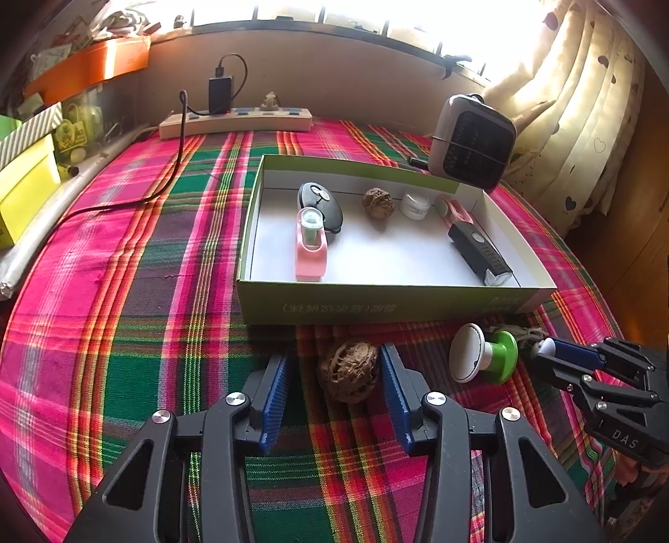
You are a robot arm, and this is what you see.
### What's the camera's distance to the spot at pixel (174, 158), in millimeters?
About 250 mm.

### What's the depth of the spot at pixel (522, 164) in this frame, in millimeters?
The spot at pixel (522, 164) sits about 491 mm away.

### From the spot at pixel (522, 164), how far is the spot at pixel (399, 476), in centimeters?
About 73.2 cm, straight-line.

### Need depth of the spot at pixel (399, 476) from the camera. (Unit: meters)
About 0.094 m from the camera.

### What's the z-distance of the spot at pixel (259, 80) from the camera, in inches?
It's 15.5 in away.

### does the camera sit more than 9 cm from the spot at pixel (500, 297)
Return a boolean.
True

